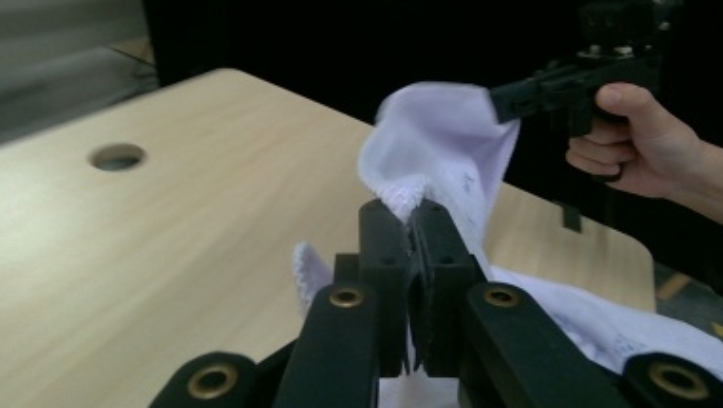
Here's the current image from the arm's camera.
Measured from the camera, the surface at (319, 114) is 54.8 centimeters away.
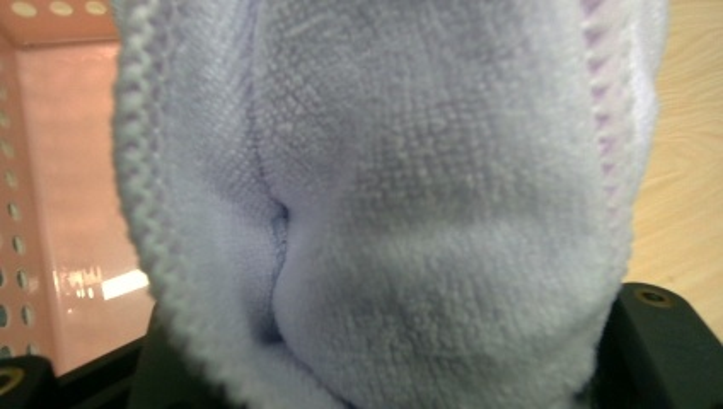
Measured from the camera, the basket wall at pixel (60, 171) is 18.6 centimeters away.
